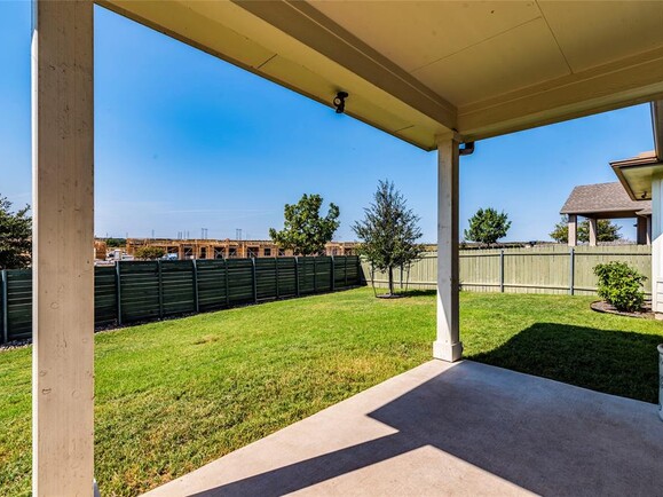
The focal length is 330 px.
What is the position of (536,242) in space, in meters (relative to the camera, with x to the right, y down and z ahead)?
(13.81, -0.41, 21.72)

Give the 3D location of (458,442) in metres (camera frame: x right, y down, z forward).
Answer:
(0.90, 1.36, 2.29)

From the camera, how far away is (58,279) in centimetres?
133

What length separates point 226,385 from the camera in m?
3.61

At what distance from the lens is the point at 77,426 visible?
139 cm

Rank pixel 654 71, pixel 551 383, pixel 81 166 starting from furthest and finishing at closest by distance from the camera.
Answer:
1. pixel 551 383
2. pixel 654 71
3. pixel 81 166

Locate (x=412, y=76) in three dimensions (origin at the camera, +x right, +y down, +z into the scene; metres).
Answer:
(0.73, -1.53, 2.92)

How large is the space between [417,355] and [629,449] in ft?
7.80

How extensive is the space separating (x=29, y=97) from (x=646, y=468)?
3.70 metres

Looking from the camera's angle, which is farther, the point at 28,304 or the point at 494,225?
the point at 494,225

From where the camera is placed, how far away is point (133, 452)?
2386mm

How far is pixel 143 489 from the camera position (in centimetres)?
199

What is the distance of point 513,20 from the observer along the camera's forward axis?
7.01ft

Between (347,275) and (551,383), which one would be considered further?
(347,275)

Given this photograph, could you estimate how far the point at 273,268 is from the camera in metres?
10.9

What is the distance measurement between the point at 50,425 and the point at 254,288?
9.14 meters

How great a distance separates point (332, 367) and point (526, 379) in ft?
6.98

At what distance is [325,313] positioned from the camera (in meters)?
7.92

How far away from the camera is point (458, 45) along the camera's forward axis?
2.44 meters

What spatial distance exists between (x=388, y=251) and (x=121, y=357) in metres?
7.80

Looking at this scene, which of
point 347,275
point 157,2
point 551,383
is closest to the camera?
point 157,2

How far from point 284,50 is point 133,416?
319 cm

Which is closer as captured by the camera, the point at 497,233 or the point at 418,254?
the point at 418,254
